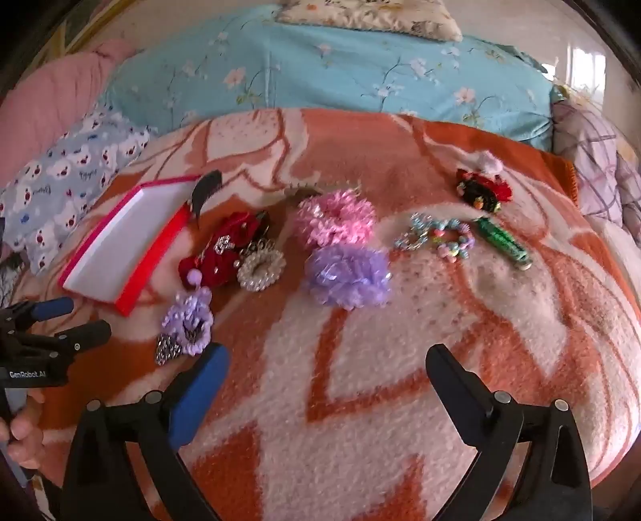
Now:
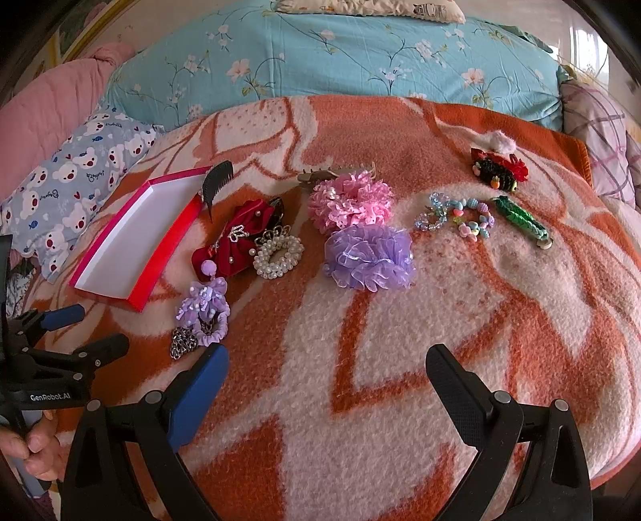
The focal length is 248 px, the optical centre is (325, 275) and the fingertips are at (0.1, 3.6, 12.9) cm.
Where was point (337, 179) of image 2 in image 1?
[321, 197]
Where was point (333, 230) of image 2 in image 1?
[314, 247]
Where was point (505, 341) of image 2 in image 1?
[475, 360]
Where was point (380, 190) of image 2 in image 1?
[362, 210]
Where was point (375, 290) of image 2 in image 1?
[351, 308]
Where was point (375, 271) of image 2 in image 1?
[351, 290]
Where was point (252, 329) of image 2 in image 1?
[234, 340]
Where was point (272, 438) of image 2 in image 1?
[250, 444]
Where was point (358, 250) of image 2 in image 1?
[337, 269]
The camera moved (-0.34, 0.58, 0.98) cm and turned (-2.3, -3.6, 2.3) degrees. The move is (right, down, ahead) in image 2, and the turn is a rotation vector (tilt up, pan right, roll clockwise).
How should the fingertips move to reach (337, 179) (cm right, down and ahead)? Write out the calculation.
Match in image 1: (321, 197)
Lens distortion: small
Without the rotation = (321, 197) rotated by (2.3, 3.6, -2.3) degrees = (333, 186)
Parallax in y = 186 - 179 = 7 px, too small to triangulate
Estimated depth ≈ 26.0 cm
Right of the camera ≈ 1.3 cm
Down from the camera ≈ -10.6 cm
Offset = (right, down, depth) - fingertips = (1.3, -10.6, 26.0) - (0.1, 3.6, 12.9) = (1.2, -14.2, 13.1) cm
Between the fingers? no
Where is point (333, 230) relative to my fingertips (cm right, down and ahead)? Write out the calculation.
Match in image 1: (314, 247)
Lens distortion: small
Without the rotation = (314, 247) rotated by (2.3, 3.6, -2.3) degrees = (328, 237)
Parallax in y = 237 - 230 = 7 px, too small to triangulate
Estimated depth ≈ 23.8 cm
Right of the camera = (x - centre x) · depth / focal length = (333 - 325) · 23.8 / 248 = 0.8 cm
Down from the camera = (y - centre y) · depth / focal length = (230 - 275) · 23.8 / 248 = -4.3 cm
Offset = (right, down, depth) - fingertips = (0.8, -4.3, 23.8) - (0.1, 3.6, 12.9) = (0.7, -7.9, 10.9) cm
Between the fingers? no
